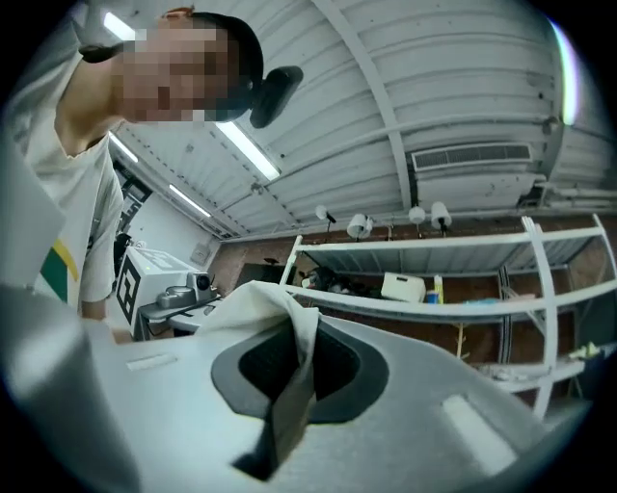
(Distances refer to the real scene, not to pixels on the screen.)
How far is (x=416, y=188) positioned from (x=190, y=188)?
430.8cm

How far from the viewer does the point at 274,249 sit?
2.796 meters

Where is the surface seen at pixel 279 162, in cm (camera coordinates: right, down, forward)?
(-36.6, -108.5, 177.3)

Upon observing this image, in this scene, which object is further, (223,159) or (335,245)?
(223,159)

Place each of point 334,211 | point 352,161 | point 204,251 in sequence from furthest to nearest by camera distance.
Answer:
point 204,251 → point 334,211 → point 352,161

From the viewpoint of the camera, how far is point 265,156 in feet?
4.334

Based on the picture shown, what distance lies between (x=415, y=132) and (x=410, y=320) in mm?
1724

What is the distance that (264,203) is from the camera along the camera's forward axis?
94.40 inches

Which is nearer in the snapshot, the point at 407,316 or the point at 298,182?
the point at 407,316

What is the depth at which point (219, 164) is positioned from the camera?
202.6 cm

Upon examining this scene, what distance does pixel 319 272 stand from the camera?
49.97 inches

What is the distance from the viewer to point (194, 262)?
4085mm

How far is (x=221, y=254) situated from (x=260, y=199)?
3082mm

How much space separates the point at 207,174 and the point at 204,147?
0.680m

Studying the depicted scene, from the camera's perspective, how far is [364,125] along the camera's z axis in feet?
3.583

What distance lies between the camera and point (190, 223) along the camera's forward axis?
397.1cm

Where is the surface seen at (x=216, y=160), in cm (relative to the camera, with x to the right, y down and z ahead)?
(-147.1, -136.3, 196.3)

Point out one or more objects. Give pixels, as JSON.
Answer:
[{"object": "cloth", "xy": [254, 306]}]
